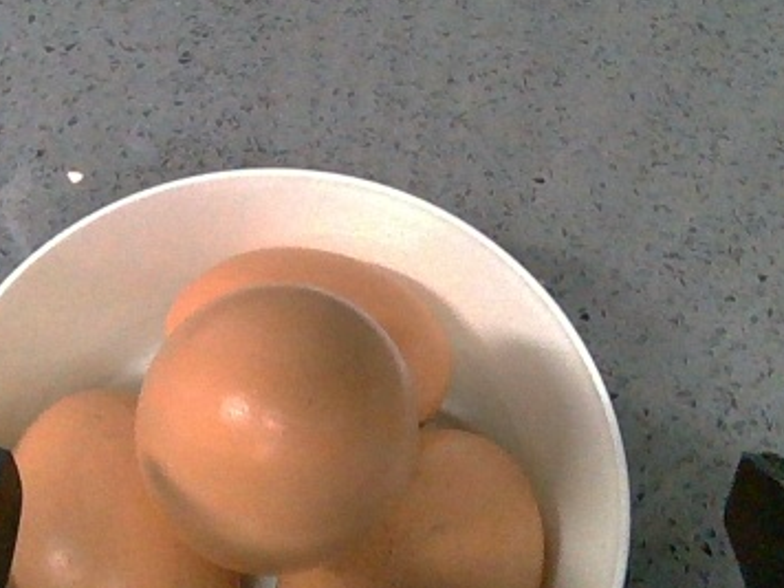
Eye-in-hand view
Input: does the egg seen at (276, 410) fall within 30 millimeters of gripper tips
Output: Yes.
